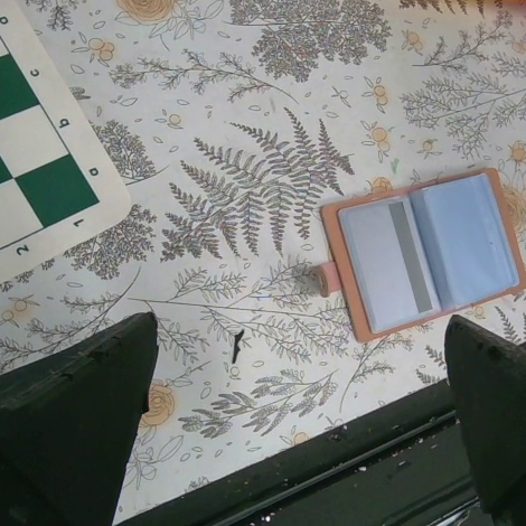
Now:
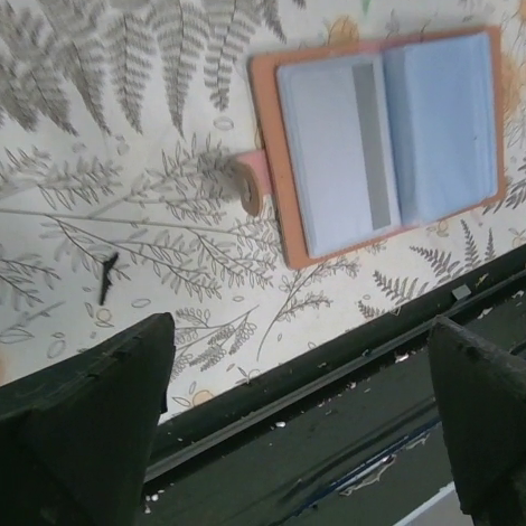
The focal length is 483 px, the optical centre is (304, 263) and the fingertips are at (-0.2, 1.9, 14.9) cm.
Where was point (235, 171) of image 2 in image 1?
[315, 275]
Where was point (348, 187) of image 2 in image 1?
[395, 283]
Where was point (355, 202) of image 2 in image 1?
[402, 293]
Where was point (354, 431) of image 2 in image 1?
[427, 484]
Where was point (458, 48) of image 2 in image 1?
[463, 185]
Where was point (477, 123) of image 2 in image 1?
[490, 233]
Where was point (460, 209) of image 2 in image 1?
[489, 296]
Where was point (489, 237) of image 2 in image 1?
[524, 320]
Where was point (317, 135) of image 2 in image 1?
[368, 249]
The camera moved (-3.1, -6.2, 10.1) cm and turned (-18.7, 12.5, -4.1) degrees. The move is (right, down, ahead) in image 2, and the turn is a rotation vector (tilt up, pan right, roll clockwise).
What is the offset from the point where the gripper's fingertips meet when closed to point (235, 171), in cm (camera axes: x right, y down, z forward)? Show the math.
In image 1: (315, 275)
Lens distortion: small
Without the rotation = (315, 275) rotated by (18.7, -12.5, 4.1) degrees = (211, 108)
Parallax in y = 108 - 171 = -63 px
Pixels from centre = 108 - 263 = -155 px
Depth = (focal length * move down - pixels from centre * move ahead) / parallax = (483 * (-6.2) - (-155) * 10.1) / (-63) = (-2994.6 - (-1565.5)) / (-63) = -1429.1 / (-63) = 22.7 cm
Right of the camera = (x - centre x) * depth / focal length = (235 - 304) * 22.7 / 483 = -3.2 cm
Down from the camera = (y - centre y) * depth / focal length = (171 - 263) * 22.7 / 483 = -4.3 cm
From the fingertips = (right, down, depth) - fingertips = (-3.2, -4.3, 22.7) - (-0.2, 1.9, 14.9) = (-3.0, -6.2, 7.8) cm
Would closing now pinch that exact spot? no
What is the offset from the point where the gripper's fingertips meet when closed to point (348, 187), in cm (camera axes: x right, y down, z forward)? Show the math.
In image 1: (395, 283)
Lens distortion: small
Without the rotation = (395, 283) rotated by (18.7, -12.5, 4.1) degrees = (293, 125)
Parallax in y = 125 - 187 = -62 px
Pixels from centre = 125 - 263 = -138 px
Depth = (focal length * move down - pixels from centre * move ahead) / parallax = (483 * (-6.2) - (-138) * 10.1) / (-62) = (-2994.6 - (-1393.8)) / (-62) = -1600.8 / (-62) = 25.8 cm
Right of the camera = (x - centre x) * depth / focal length = (348 - 304) * 25.8 / 483 = 2.4 cm
Down from the camera = (y - centre y) * depth / focal length = (187 - 263) * 25.8 / 483 = -4.1 cm
From the fingertips = (right, down, depth) - fingertips = (2.4, -4.1, 25.8) - (-0.2, 1.9, 14.9) = (2.6, -6.0, 10.9) cm
Would closing now pinch that exact spot? no
